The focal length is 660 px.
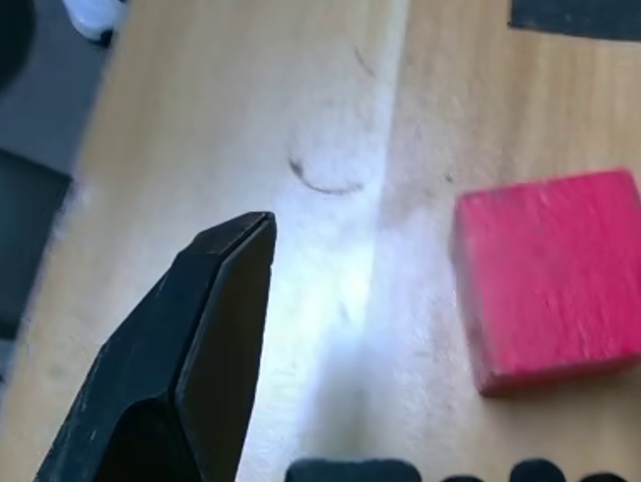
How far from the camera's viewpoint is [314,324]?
17.3 centimetres

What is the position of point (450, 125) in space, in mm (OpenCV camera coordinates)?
(38, -33, 187)

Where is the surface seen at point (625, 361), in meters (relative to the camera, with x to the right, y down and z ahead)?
(0.065, 0.026, 0.136)

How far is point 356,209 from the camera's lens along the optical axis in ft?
0.597

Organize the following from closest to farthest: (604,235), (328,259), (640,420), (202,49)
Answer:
(604,235) → (640,420) → (328,259) → (202,49)

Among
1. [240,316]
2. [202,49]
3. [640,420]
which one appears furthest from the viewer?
[202,49]

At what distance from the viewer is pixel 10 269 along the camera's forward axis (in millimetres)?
357

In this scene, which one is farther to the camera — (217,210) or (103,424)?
(217,210)

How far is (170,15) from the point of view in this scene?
8.34 inches

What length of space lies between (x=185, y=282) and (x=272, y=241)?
28 millimetres

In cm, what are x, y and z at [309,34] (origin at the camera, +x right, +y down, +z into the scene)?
(-0.3, -6.4, 20.3)

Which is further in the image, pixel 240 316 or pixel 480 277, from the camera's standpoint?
pixel 480 277

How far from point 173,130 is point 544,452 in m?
0.134

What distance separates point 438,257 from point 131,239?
0.084 m

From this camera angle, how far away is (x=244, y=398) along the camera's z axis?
108 millimetres

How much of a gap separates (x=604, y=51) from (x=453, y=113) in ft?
0.168

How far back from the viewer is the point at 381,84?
0.194 m

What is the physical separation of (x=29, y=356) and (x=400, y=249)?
10.0 cm

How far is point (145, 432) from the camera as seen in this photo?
0.083 metres

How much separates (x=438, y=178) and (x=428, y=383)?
0.183 feet

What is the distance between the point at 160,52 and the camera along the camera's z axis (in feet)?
0.681

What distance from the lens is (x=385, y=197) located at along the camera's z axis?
0.597 ft
